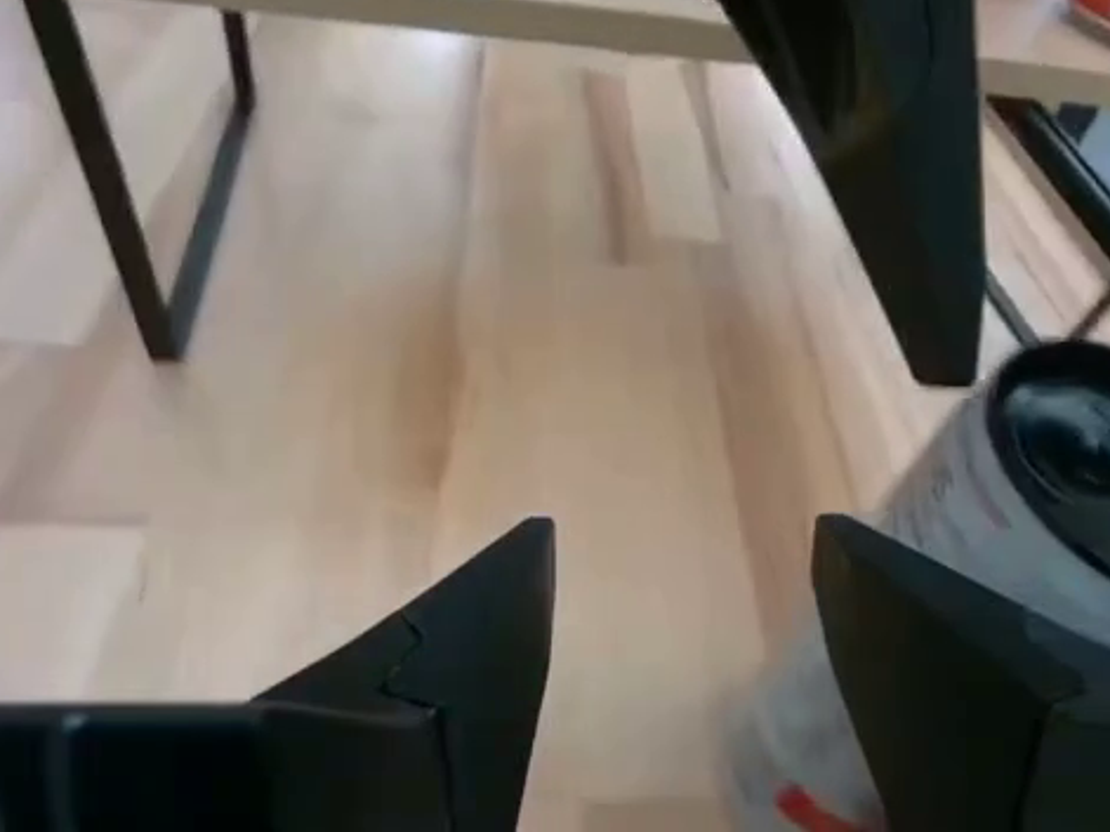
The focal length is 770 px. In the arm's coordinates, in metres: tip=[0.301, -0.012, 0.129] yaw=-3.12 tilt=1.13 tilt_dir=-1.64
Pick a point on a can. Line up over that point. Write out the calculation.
Can: at (1101, 491)
Spot straight below the gripper: (568, 822)
Offset right in the picture ≈ 0.065 m
Offset up in the picture ≈ 0.013 m
Picture right, in the arm's axes = (cos(yaw), sin(yaw)) = (cos(-3.12), sin(-3.12)) = (-1.000, -0.022)
Picture up, in the arm's axes = (-sin(yaw), cos(yaw)) = (0.022, -1.000)
Move = offset right · picture right + offset up · picture up = 0.065 · (-1.000, -0.022) + 0.013 · (0.022, -1.000) = (-0.065, -0.014) m
New position = tip + move = (0.301, -0.012) + (-0.065, -0.014) = (0.236, -0.026) m
Distance to move = √((-0.065)² + (-0.014)²) = 0.066 m
Lined up to begin with (within 0.02 m)? 0.066 ≥ 0.02, so no
